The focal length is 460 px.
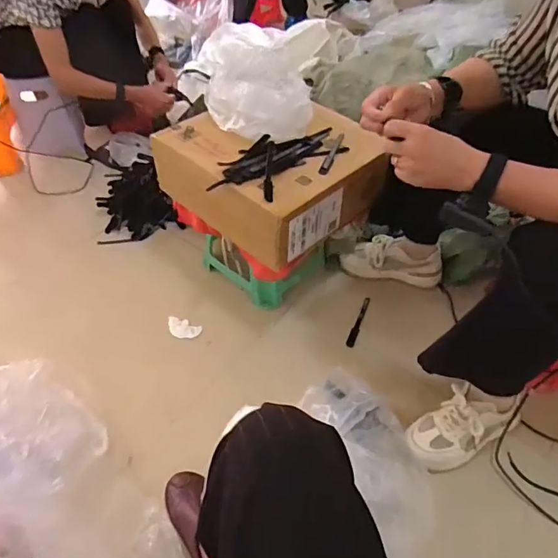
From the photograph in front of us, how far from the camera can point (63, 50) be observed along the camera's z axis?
4.278 ft

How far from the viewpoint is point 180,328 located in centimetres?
107.4

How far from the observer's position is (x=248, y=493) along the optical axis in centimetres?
40.0

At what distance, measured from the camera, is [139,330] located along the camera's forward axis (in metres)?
1.08

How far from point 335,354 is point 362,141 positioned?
1.527 feet

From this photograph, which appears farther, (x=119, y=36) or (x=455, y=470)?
(x=119, y=36)

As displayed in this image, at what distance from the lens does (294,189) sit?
2.799 feet

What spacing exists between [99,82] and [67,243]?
0.52 m

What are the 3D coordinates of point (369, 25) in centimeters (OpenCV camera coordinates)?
(41.4, -115.4, 211.1)

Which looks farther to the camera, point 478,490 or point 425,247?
point 425,247

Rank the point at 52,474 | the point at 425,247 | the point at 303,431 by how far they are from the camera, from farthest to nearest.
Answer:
the point at 425,247, the point at 52,474, the point at 303,431

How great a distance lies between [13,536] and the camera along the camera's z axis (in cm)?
73.8

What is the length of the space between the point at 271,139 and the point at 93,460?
707 mm

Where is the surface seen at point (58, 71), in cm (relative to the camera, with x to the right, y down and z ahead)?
(-63.7, -59.9, 132.2)

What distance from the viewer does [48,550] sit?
72.0 cm

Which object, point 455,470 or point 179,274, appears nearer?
point 455,470

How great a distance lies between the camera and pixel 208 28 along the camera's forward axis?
2.08 meters

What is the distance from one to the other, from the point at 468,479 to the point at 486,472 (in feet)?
0.14

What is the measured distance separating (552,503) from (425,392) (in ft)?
0.89

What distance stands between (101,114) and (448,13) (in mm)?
1506

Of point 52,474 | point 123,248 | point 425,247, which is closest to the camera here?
point 52,474

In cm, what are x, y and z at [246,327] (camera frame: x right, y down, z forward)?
(-7.8, 11.5, 109.3)

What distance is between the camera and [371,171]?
1.01m
